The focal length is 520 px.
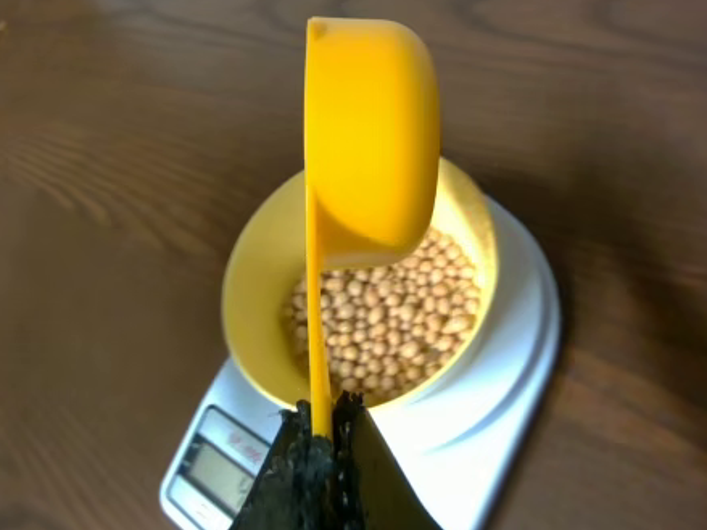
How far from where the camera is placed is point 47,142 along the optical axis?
0.53 meters

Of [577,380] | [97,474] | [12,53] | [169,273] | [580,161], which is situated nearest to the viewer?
[577,380]

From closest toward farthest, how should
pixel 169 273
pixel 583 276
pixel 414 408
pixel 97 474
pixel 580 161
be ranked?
pixel 414 408 → pixel 583 276 → pixel 580 161 → pixel 97 474 → pixel 169 273

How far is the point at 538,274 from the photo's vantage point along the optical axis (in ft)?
0.77

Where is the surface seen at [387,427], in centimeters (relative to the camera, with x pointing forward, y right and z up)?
(22.3, 1.4, -6.9)

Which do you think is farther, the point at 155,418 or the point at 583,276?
the point at 155,418

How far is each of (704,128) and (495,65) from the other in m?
0.12

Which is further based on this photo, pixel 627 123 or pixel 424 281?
pixel 627 123

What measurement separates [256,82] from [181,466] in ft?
1.00

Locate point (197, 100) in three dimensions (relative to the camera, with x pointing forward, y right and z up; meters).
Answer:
(0.453, -0.139, 0.145)

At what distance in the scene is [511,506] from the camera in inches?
8.98

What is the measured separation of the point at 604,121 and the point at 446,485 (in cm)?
21.0

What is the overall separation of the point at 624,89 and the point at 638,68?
1.5cm

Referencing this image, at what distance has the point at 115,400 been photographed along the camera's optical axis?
336mm

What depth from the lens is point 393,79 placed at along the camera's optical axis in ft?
0.39

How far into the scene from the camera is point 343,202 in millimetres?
116

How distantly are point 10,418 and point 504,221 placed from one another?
1.209 feet

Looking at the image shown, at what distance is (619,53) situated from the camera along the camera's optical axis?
312mm

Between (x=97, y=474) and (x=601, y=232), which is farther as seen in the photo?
(x=97, y=474)

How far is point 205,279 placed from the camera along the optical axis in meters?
0.35

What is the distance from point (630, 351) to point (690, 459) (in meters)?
0.05

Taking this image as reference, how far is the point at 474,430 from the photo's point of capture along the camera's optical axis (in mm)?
220

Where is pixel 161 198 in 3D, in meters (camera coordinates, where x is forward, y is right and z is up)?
(0.411, -0.155, 0.053)
